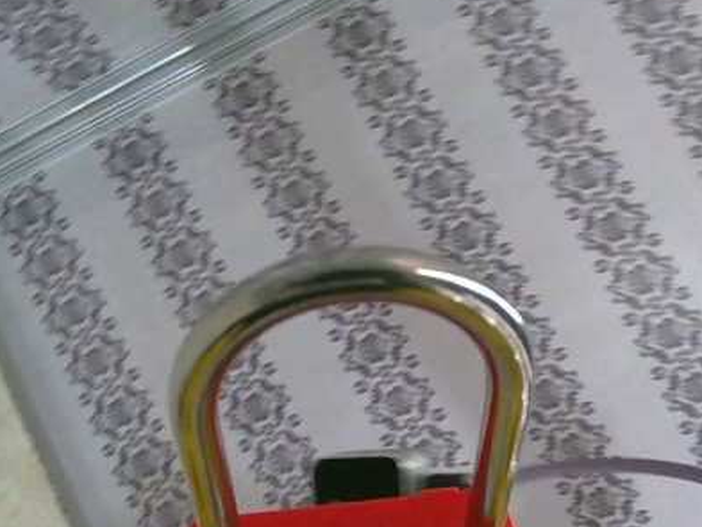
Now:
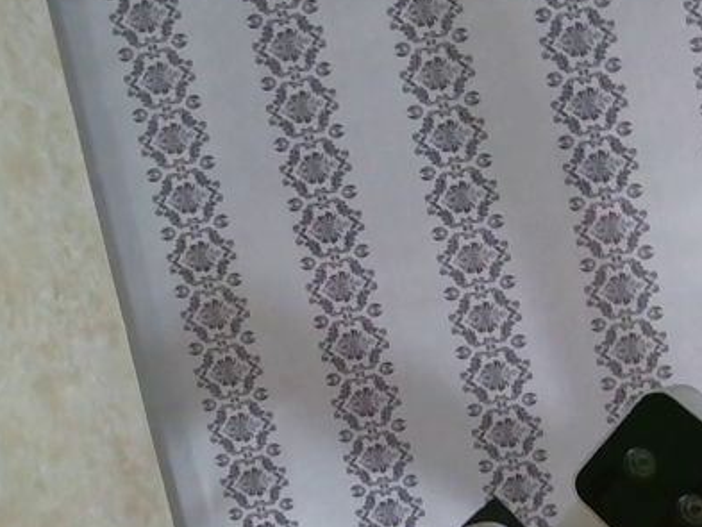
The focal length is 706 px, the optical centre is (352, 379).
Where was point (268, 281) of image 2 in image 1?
hidden
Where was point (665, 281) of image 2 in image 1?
[586, 376]
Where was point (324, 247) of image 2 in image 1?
[257, 426]
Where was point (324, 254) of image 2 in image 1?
[259, 432]
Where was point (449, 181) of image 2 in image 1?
[357, 336]
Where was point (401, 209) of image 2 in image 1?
[320, 373]
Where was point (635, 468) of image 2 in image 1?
moved
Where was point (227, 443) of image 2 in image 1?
out of view
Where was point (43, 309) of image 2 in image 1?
out of view
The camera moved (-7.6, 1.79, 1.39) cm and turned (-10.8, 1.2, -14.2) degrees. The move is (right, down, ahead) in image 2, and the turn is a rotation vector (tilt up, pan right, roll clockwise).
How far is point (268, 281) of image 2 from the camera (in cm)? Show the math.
In image 1: hidden, so can't triangulate
Depth by eye ≈ 71.1 cm
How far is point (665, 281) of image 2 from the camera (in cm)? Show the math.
In image 1: (586, 376)
Lens distortion: small
Without the rotation = (586, 376) rotated by (10.8, -1.2, 14.2) degrees = (582, 300)
Disparity in x = 582 - 665 = -83 px
Pixels from centre = 582 - 352 = 230 px
Depth = (focal length · move right - pixels from centre · move ahead) / disparity = (706 · (-7.6) - 230 · 1.39) / (-83) = (-5365.6 - 319.7) / (-83) = -5685.3 / (-83) = 68.5 cm
